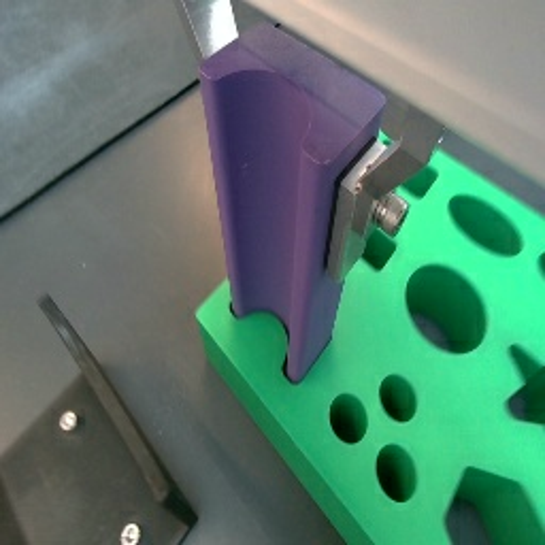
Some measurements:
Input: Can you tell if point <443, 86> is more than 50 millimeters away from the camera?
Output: Yes.
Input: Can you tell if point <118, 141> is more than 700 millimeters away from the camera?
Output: No.
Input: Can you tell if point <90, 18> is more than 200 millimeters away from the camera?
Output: Yes.
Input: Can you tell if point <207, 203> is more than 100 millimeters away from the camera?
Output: Yes.
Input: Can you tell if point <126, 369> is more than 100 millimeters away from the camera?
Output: Yes.
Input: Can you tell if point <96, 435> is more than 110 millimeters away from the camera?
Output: Yes.
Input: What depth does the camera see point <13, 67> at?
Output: 326 millimeters.
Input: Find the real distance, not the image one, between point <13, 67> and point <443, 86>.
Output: Somewhere around 406 millimeters.
